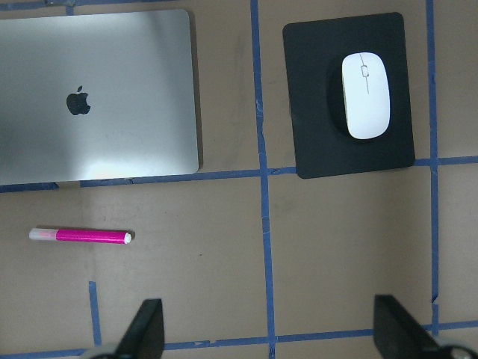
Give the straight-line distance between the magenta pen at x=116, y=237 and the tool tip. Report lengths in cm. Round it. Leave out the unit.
35

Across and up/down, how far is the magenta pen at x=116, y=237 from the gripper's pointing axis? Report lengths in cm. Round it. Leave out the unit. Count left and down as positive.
(18, 5)

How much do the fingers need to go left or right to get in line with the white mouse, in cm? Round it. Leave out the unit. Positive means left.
-14

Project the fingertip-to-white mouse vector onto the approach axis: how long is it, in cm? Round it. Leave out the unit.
30

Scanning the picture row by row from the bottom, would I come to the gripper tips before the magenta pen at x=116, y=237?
yes

